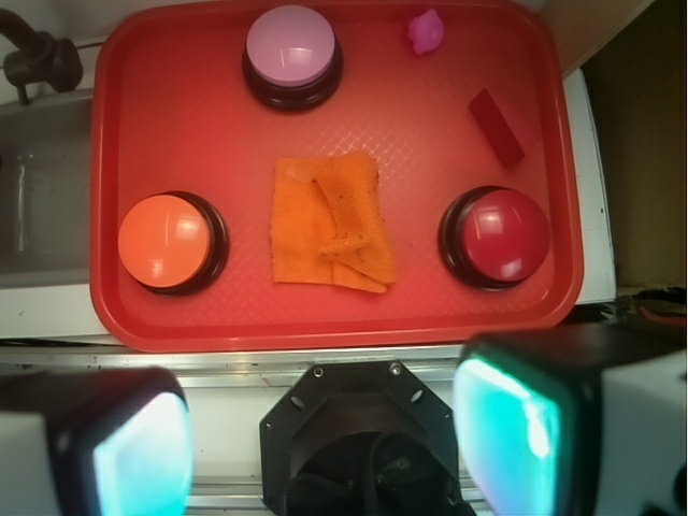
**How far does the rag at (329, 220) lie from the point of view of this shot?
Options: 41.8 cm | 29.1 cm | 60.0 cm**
29.1 cm

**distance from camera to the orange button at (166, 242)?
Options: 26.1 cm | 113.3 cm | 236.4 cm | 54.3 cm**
26.1 cm

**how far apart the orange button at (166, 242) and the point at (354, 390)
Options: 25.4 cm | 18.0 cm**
18.0 cm

